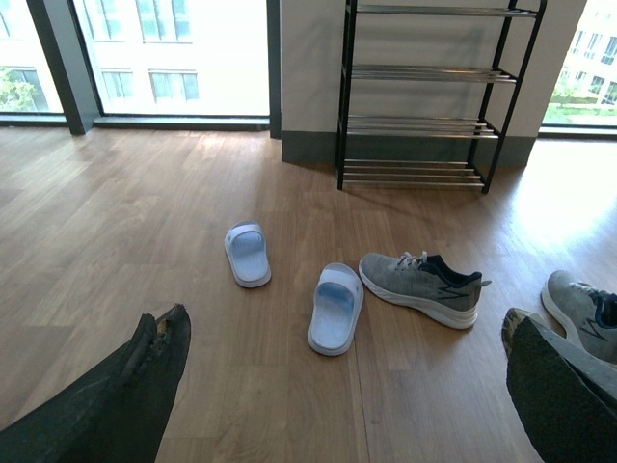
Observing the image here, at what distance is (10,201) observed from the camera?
1.197m

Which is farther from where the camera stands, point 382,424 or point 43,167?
point 43,167

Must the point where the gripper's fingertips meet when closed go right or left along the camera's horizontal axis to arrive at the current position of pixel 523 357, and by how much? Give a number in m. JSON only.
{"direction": "right", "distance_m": 0.041}

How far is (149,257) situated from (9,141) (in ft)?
4.254

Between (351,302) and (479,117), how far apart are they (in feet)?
3.211

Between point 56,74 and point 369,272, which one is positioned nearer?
point 369,272

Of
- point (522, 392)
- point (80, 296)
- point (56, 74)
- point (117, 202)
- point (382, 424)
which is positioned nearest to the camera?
point (522, 392)

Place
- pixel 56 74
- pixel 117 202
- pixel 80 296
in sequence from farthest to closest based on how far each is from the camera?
pixel 56 74, pixel 117 202, pixel 80 296

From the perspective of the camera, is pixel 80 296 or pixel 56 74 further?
pixel 56 74

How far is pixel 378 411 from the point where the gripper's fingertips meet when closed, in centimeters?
57.8

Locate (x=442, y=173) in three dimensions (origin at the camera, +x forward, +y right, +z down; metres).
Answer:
(1.371, 0.479, -0.225)

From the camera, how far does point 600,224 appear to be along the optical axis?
107.9 centimetres

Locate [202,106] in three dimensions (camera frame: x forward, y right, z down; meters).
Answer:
(1.979, -0.545, -0.669)

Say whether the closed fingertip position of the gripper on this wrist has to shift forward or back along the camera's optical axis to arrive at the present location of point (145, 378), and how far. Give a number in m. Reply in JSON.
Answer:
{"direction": "back", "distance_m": 0.025}

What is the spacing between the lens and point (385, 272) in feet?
2.642

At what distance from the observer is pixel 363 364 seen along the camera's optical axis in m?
0.683

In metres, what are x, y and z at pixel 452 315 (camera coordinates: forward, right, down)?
(0.736, 0.278, 0.154)

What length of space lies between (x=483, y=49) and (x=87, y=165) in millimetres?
1451

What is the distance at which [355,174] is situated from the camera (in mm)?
1365

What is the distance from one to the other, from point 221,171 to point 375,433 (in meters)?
1.057

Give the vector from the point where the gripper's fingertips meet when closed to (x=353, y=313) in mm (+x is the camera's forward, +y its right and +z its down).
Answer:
(614, 75, 124)

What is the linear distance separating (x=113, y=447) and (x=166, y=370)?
0.019 m

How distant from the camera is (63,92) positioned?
1649mm

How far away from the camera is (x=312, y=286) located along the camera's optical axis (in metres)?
0.843

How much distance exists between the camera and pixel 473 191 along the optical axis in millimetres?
1254

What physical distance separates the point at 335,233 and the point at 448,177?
55.2 centimetres

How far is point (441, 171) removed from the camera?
1.388 metres
